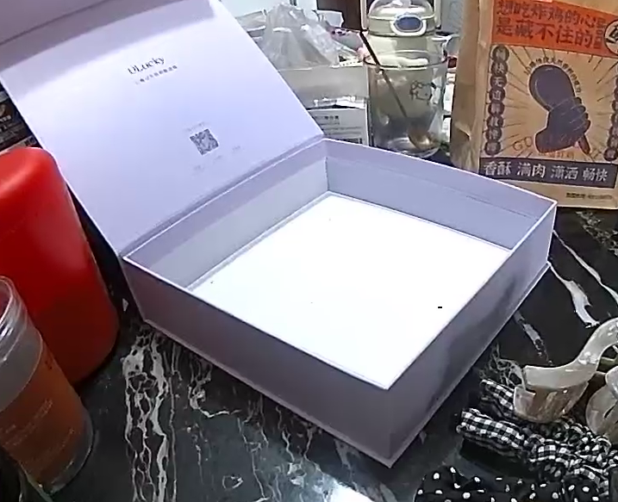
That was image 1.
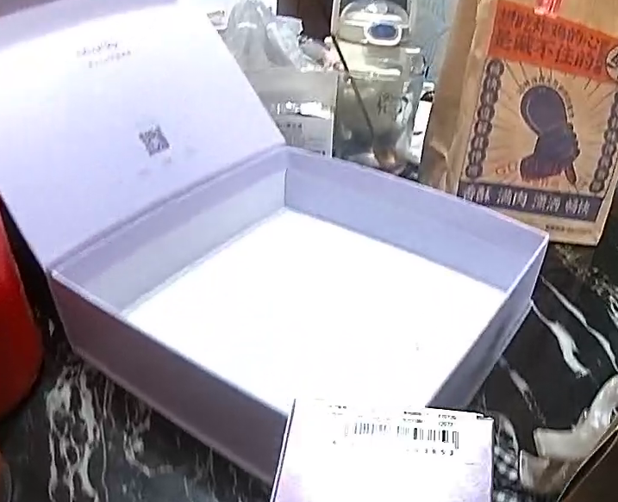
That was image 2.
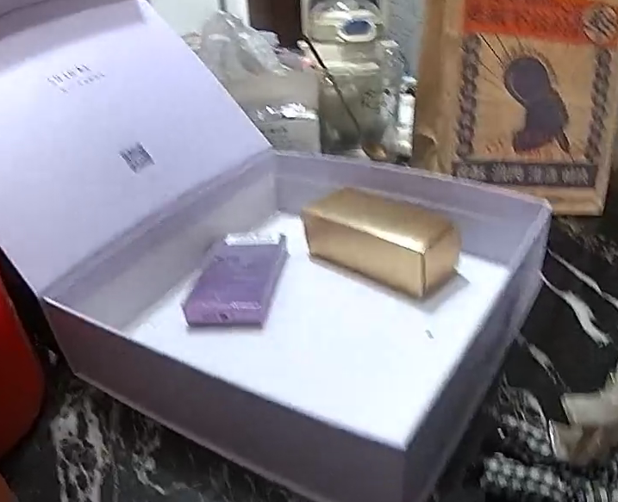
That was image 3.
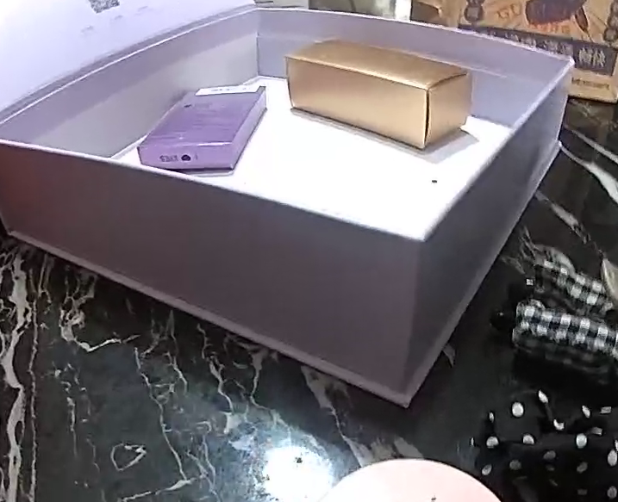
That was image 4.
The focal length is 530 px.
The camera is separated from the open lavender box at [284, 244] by 143 millimeters.
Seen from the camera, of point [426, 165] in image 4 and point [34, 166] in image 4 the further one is point [426, 165] in image 4.
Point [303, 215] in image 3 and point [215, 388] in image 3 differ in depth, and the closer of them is point [215, 388] in image 3.
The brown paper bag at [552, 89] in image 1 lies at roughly 402 millimeters from the camera.
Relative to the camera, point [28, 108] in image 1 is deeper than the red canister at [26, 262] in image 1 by 70 millimeters.
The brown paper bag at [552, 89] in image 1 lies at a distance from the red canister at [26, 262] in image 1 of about 408 millimeters.
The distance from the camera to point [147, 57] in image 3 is 392 millimeters.
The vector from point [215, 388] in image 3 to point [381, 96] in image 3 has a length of 414 millimeters.
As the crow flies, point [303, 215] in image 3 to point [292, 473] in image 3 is 199 millimeters.
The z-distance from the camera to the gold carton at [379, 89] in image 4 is 272 millimeters.
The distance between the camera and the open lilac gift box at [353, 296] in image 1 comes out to 373 millimeters.
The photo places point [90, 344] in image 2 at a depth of 290 millimeters.
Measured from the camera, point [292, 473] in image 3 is 211 millimeters away.
